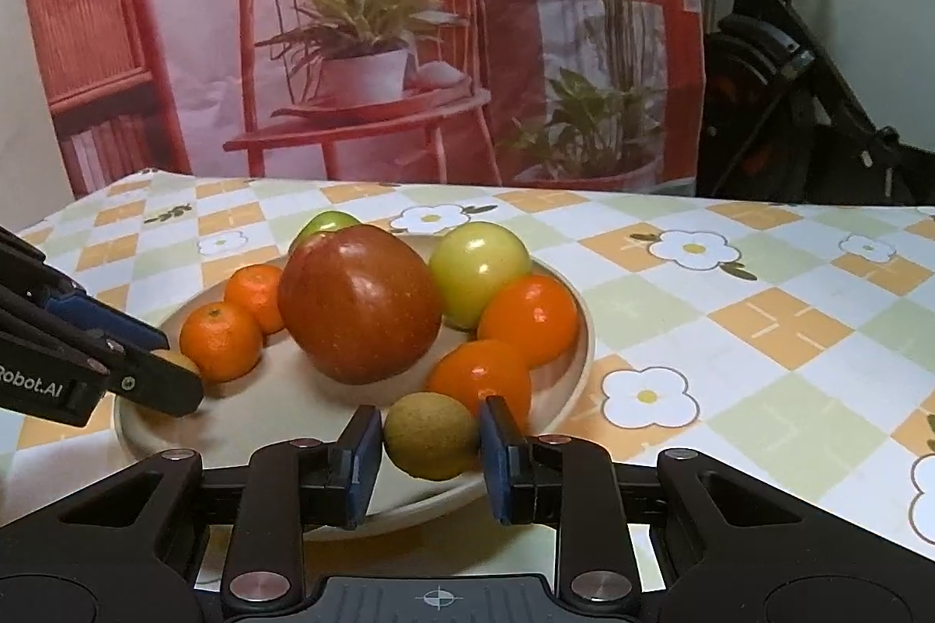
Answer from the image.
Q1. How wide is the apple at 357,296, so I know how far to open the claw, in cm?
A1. 6.0

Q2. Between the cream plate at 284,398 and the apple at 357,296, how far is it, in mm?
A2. 59

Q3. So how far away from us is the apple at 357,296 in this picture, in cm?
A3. 21.4

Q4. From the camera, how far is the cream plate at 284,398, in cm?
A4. 23.4

